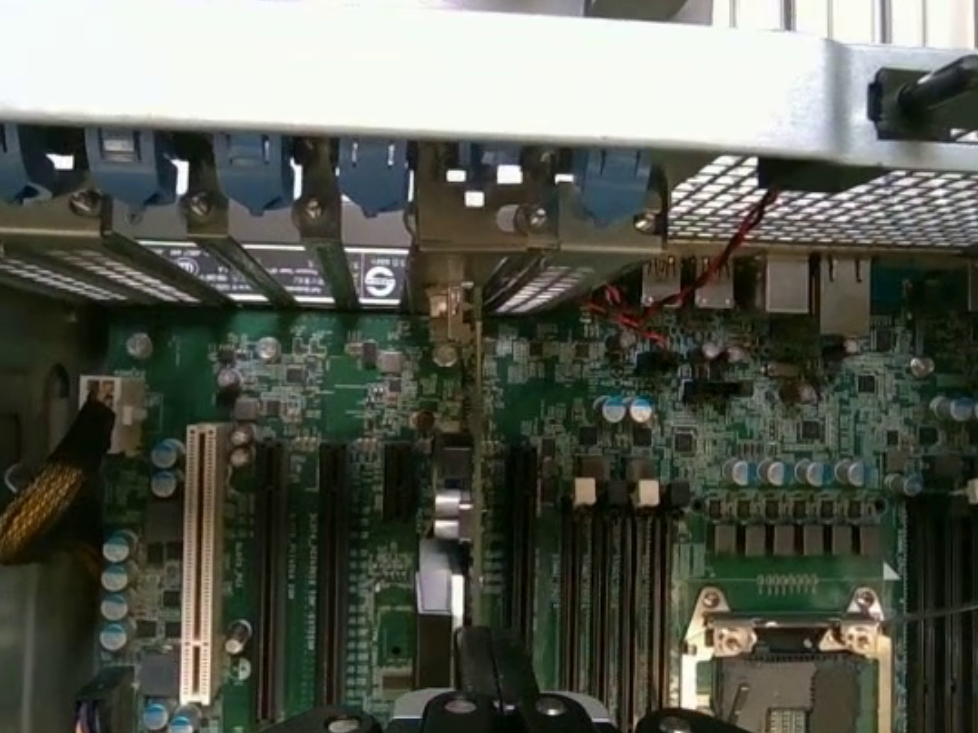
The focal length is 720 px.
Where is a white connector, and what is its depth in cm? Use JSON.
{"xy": [202, 628], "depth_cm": 22.0}
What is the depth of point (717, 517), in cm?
24.3
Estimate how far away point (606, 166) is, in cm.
11.8
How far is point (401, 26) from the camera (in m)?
0.088
